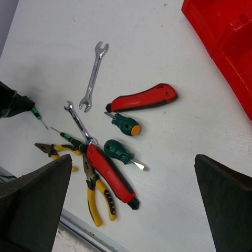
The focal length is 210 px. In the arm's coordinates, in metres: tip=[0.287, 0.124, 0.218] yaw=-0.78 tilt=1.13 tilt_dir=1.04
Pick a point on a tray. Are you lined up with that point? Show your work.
Tray: at (237, 36)
Going straight down, the gripper lands at: (196, 167)
Error right in the picture ≈ 0.084 m
Error up in the picture ≈ 0.176 m
Picture right, in the arm's axes = (cos(yaw), sin(yaw)) = (cos(-0.78), sin(-0.78)) = (0.711, -0.703)
Picture up, in the arm's axes = (-sin(yaw), cos(yaw)) = (0.703, 0.711)
Move = error right * picture right + error up * picture up = 0.084 * (0.711, -0.703) + 0.176 * (0.703, 0.711) = (0.183, 0.066) m
Goal = tip + move = (0.287, 0.124) + (0.183, 0.066) = (0.470, 0.190) m
Length of the move = sqrt(0.183^2 + 0.066^2) = 0.195 m
Lined up (within 0.02 m)? 0.195 >= 0.02, so no
